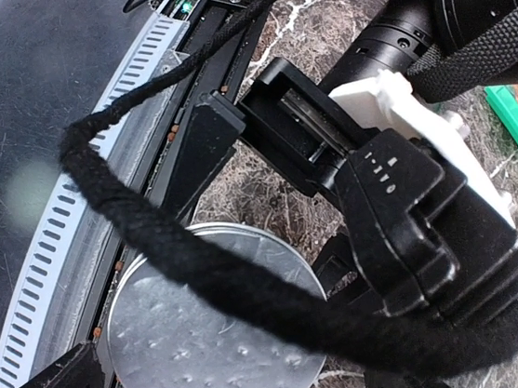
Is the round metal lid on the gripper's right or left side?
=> left
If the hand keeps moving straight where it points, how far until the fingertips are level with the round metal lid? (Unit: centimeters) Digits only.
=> 0.6
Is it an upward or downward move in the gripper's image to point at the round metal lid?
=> down
